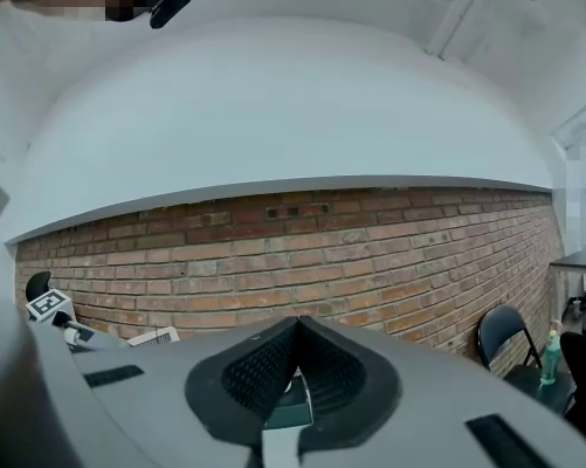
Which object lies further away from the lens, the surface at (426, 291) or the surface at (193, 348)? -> The surface at (426, 291)
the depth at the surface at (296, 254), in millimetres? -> Approximately 616 millimetres
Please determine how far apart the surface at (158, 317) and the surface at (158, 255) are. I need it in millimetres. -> Approximately 235 millimetres
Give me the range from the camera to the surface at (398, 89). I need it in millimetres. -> Approximately 675 millimetres
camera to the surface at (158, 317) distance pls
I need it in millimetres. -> Approximately 541 millimetres
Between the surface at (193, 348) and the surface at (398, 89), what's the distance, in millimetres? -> Approximately 1175 millimetres
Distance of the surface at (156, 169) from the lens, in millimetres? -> Approximately 521 millimetres
